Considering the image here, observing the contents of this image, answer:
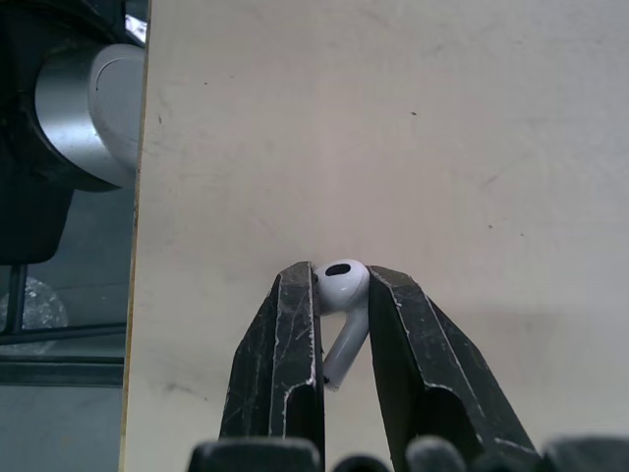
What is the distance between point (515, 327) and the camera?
0.096 metres

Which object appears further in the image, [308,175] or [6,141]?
[6,141]

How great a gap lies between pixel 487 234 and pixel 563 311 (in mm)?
27

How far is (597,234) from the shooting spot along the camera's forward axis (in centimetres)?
9.8

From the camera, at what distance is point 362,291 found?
97mm

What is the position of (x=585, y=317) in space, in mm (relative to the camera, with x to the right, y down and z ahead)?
(68, 20, 96)

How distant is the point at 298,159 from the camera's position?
4.06 inches

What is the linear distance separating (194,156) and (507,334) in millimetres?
94

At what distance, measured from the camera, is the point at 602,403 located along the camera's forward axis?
0.305 ft

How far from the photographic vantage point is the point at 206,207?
0.340ft

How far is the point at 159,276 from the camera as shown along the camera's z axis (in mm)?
103

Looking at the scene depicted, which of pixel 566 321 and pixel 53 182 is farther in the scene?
pixel 53 182

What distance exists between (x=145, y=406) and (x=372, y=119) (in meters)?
0.097

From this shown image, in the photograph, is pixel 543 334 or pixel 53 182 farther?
pixel 53 182

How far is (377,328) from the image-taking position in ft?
0.286

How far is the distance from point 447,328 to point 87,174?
0.254 meters

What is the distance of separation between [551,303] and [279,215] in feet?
0.240

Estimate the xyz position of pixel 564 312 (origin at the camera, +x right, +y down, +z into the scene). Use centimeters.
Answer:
(6.3, 1.9, 9.6)

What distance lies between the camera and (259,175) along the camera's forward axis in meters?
0.104

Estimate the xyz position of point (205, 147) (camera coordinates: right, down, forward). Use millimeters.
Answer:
(-30, -24, 105)
